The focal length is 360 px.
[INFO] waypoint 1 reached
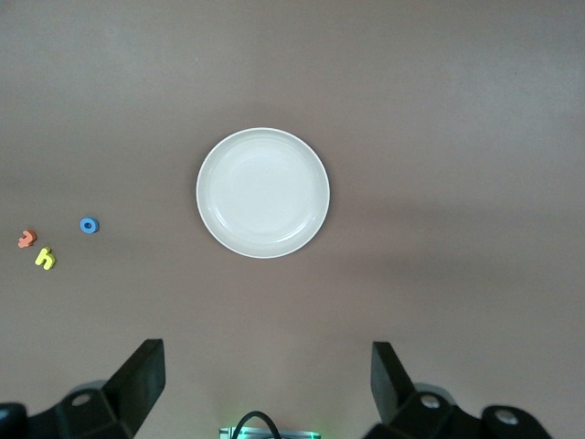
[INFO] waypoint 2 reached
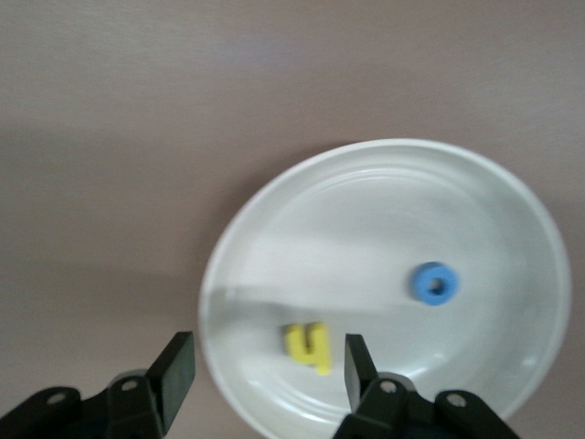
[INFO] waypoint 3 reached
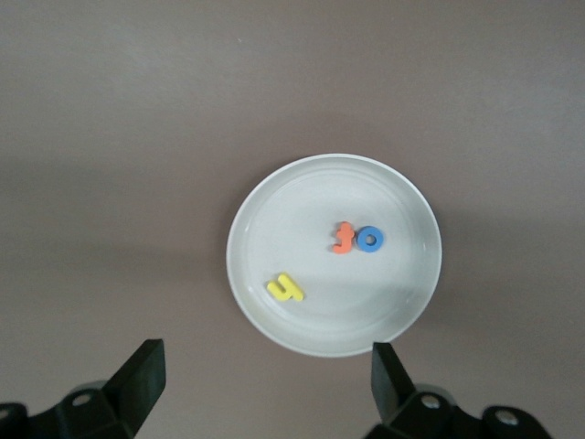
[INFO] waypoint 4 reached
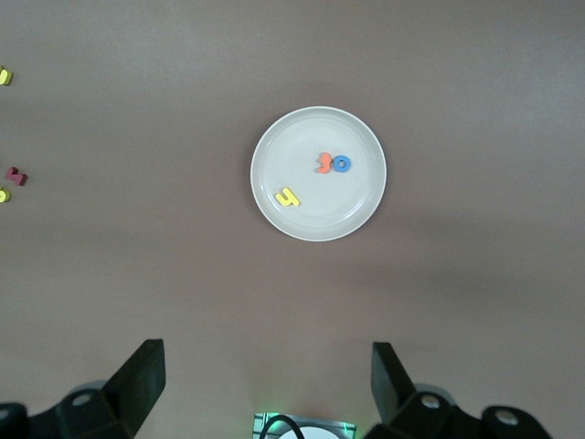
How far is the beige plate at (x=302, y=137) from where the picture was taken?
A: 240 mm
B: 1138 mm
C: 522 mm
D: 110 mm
C
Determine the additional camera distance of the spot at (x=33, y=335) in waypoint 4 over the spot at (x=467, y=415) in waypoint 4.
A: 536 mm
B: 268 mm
A
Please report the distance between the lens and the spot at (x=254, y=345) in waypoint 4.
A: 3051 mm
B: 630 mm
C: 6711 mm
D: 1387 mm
B
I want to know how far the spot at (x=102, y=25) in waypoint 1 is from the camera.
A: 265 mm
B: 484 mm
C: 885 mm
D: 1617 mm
B
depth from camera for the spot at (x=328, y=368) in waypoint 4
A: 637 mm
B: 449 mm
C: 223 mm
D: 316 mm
A
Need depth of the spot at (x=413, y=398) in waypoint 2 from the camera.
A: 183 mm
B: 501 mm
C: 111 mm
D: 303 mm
C
